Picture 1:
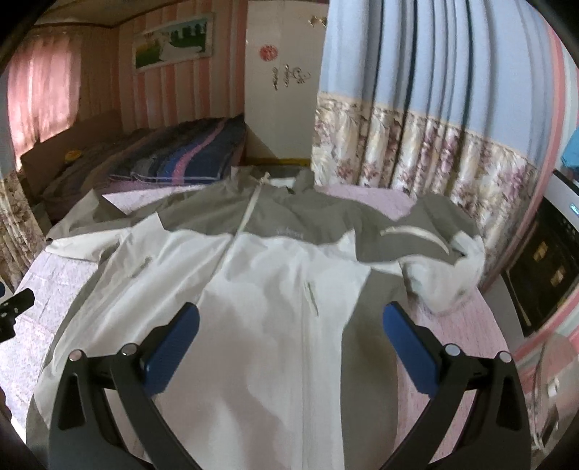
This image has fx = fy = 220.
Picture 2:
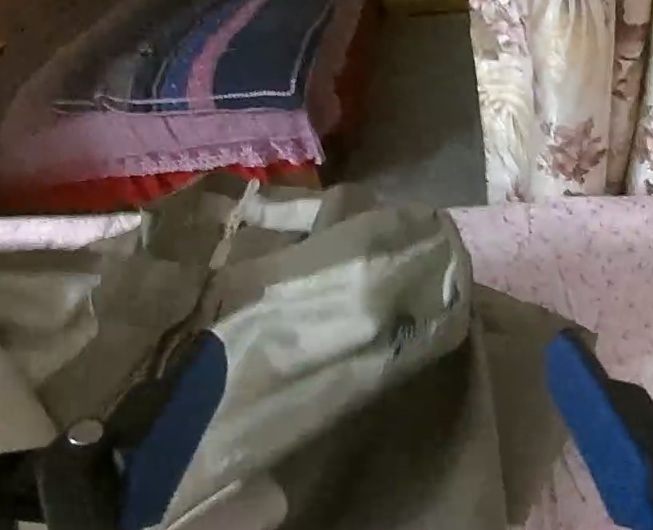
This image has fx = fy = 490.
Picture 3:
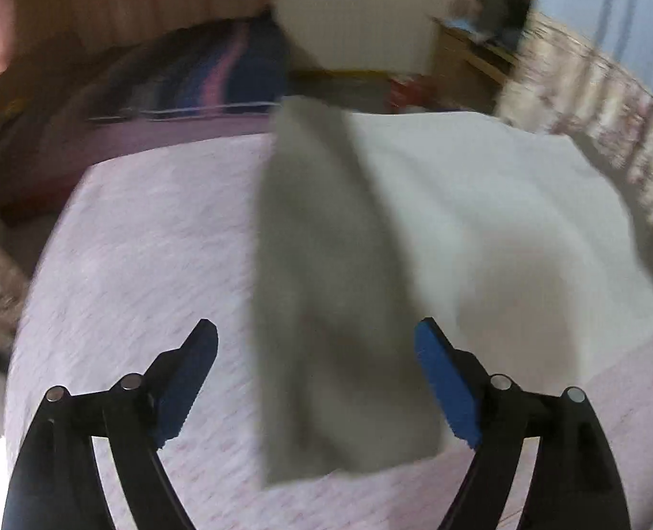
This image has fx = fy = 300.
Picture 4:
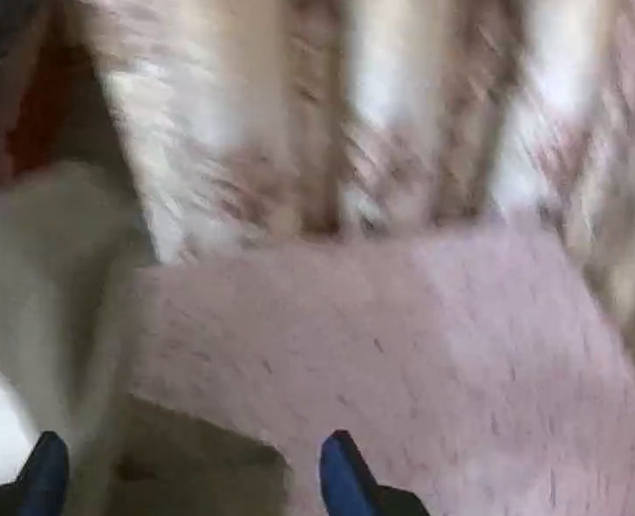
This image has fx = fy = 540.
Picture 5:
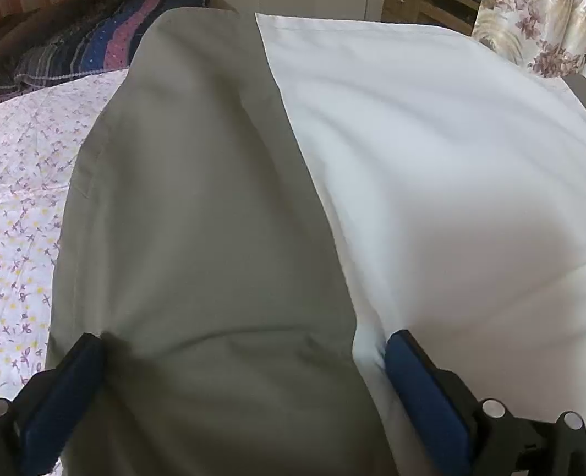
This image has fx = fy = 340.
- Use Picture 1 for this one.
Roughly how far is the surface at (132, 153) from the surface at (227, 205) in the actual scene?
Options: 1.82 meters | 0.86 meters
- 1.82 meters
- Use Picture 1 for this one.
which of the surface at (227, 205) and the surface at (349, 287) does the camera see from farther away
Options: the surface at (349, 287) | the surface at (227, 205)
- the surface at (227, 205)
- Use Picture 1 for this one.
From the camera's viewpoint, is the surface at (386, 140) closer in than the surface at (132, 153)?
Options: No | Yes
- Yes
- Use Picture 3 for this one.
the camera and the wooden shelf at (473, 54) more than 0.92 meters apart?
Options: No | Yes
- Yes
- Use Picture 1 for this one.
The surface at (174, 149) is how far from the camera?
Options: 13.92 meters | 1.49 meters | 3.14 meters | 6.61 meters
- 1.49 meters
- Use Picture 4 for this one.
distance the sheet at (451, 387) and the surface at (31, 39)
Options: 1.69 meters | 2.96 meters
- 1.69 meters
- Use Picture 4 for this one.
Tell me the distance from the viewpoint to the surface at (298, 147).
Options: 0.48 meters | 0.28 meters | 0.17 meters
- 0.28 meters
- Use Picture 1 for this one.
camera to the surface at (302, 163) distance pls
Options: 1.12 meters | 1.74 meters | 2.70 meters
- 2.70 meters
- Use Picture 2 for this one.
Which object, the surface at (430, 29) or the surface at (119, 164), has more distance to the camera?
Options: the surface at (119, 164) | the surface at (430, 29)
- the surface at (430, 29)
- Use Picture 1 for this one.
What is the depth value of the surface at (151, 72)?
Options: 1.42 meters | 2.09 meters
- 2.09 meters
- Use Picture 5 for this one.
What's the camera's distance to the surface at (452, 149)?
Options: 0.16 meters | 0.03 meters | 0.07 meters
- 0.16 meters
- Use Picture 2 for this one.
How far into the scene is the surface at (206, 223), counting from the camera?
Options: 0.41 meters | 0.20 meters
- 0.41 meters
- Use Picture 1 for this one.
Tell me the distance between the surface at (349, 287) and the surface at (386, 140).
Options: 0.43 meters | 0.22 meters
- 0.43 meters
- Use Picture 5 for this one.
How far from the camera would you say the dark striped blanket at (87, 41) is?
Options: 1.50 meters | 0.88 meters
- 0.88 meters
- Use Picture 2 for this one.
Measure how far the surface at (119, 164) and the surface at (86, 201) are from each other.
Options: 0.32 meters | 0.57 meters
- 0.32 meters
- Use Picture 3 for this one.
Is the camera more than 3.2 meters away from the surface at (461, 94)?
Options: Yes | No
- No
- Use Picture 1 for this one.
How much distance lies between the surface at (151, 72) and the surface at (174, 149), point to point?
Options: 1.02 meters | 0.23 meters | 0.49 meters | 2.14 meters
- 2.14 meters
